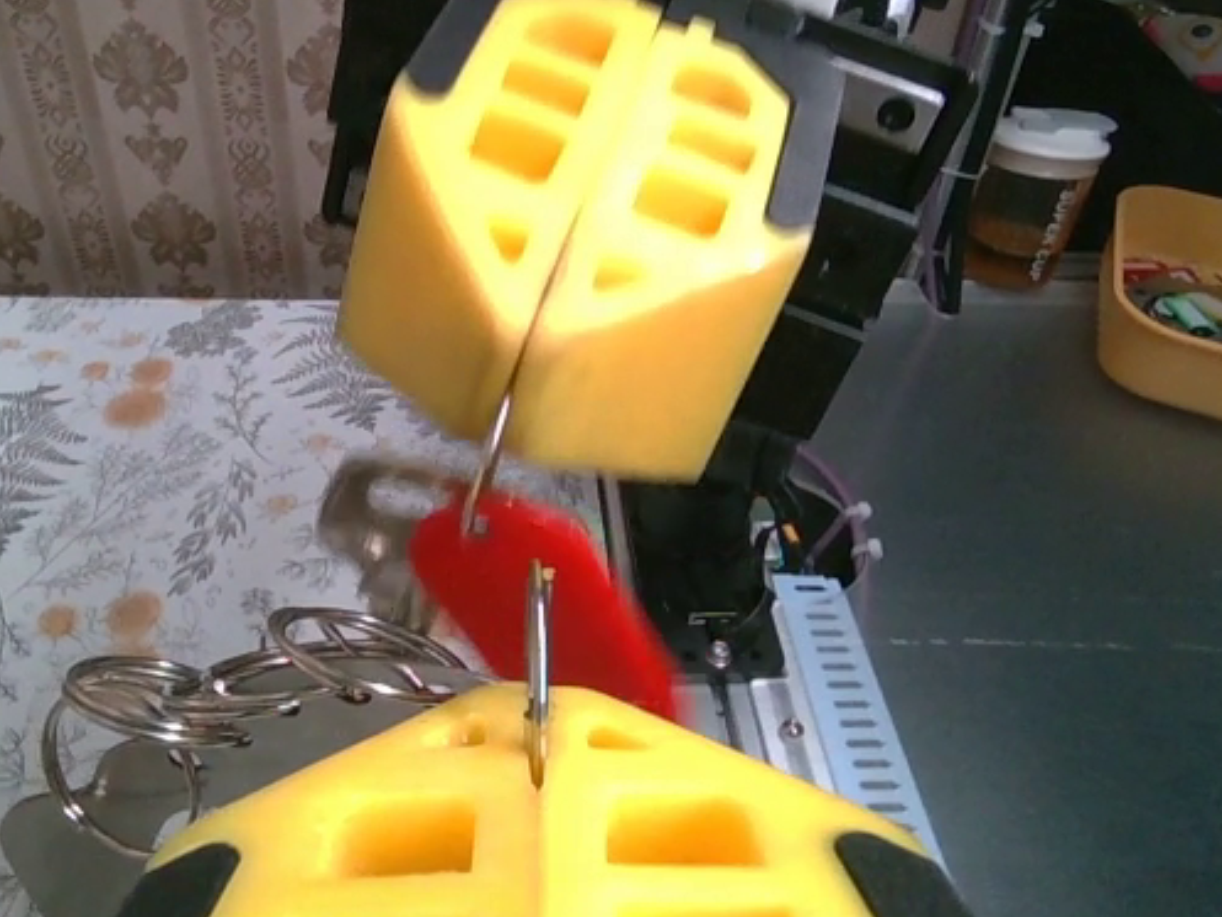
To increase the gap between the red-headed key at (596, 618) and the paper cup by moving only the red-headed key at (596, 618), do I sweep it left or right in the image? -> left
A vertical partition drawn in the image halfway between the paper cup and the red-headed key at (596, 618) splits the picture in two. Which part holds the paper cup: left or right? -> right
